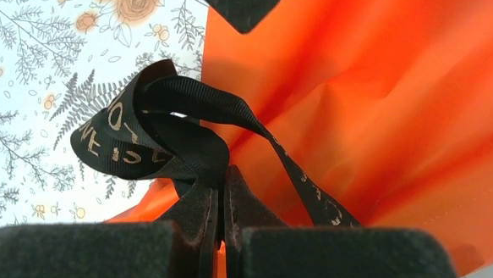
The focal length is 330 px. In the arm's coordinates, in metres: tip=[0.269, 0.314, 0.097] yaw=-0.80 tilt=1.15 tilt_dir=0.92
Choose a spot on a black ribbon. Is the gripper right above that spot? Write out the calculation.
Black ribbon: at (134, 139)
Where the gripper would land: (223, 172)
Offset right in the picture ≈ -0.017 m
Offset up in the picture ≈ 0.005 m
Picture right, in the arm's axes = (cos(yaw), sin(yaw)) = (cos(-0.80), sin(-0.80)) = (0.697, -0.717)
Picture up, in the arm's axes = (-sin(yaw), cos(yaw)) = (0.717, 0.697)
Move = offset right × picture right + offset up × picture up = -0.017 × (0.697, -0.717) + 0.005 × (0.717, 0.697) = (-0.008, 0.016) m
New position = tip + move = (0.269, 0.314) + (-0.008, 0.016) = (0.261, 0.330) m
Length of the move = √((-0.008)² + 0.016²) = 0.018 m
Lined up (within 0.02 m)? 0.018 < 0.02, so yes
